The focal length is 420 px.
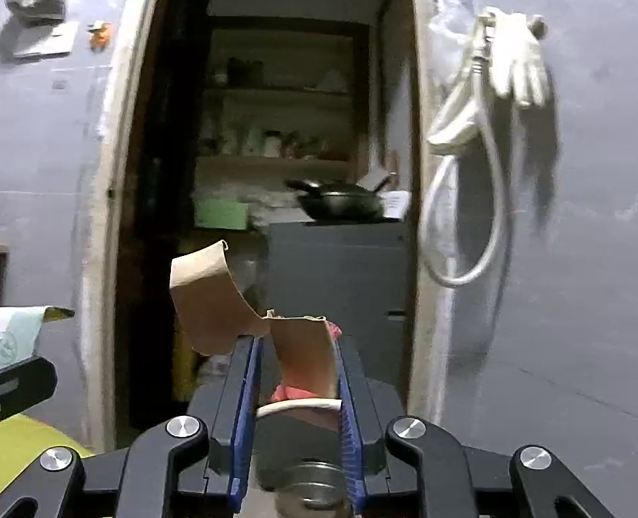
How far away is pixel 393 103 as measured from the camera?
1791mm

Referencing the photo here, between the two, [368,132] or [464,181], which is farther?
[368,132]

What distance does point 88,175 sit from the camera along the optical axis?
776 mm

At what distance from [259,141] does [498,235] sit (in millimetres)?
1591

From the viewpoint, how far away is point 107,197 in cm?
78.8

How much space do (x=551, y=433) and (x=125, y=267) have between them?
93.2cm

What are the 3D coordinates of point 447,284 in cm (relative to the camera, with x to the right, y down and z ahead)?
(23.8, 4.8, 74.9)

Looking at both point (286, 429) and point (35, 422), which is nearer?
point (35, 422)

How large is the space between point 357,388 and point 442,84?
0.862m

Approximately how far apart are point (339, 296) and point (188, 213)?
962 millimetres

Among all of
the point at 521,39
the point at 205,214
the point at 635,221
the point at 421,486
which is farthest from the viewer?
the point at 205,214

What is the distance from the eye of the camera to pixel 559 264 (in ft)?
1.999

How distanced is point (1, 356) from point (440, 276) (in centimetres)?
70.1

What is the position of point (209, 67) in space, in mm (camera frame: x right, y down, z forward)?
(-594, -1053, 2081)

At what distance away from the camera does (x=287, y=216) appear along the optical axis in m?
2.017

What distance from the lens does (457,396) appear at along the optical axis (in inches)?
33.15

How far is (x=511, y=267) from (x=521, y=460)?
781 mm

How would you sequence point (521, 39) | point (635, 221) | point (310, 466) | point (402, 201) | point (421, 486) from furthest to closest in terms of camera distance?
1. point (402, 201)
2. point (310, 466)
3. point (521, 39)
4. point (635, 221)
5. point (421, 486)

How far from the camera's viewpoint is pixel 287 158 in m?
2.095

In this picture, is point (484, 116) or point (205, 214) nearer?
point (484, 116)

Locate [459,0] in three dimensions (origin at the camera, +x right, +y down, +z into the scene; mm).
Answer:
(359, -626, 844)

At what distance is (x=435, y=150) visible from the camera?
750 millimetres

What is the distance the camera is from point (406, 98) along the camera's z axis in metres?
1.609
